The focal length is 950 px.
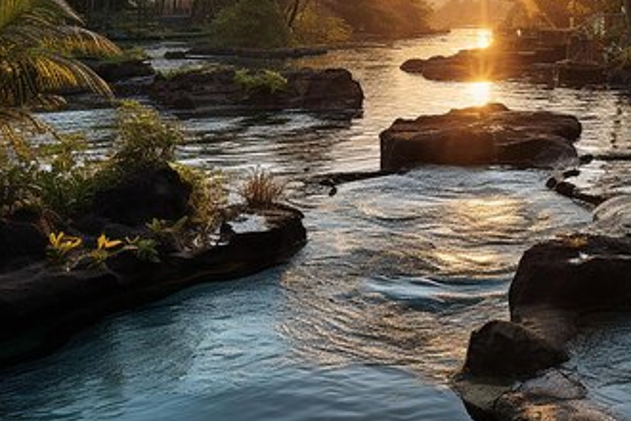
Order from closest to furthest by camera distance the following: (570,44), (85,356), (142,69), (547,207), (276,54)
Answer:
(85,356) → (547,207) → (142,69) → (570,44) → (276,54)

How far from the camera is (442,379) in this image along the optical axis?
7.83 meters

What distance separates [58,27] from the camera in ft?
34.2

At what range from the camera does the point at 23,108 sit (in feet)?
33.8

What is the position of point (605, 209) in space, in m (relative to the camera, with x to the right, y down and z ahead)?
(4.13, -0.01, 13.23)

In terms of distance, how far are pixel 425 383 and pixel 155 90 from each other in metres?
29.0

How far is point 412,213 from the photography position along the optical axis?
14.3m

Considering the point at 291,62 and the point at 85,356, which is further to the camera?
the point at 291,62

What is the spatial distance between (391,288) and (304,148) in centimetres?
1241

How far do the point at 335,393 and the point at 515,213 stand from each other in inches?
273

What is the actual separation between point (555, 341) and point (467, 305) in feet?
5.96

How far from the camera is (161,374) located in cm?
853

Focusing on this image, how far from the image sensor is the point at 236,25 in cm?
6412

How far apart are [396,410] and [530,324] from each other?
182 cm

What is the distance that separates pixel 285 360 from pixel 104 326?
7.02ft

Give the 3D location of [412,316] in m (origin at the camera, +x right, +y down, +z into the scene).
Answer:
(0.98, 1.07, 9.57)

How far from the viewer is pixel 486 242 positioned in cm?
1240

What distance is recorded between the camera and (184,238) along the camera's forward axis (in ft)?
37.1

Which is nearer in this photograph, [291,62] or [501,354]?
[501,354]

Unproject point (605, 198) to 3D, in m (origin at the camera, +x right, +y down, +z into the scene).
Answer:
(4.42, -0.18, 14.15)

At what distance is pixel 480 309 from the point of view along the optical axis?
31.6 feet

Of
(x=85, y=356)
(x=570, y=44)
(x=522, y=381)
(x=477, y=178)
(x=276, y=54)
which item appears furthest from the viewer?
(x=276, y=54)

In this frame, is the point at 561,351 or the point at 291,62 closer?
the point at 561,351
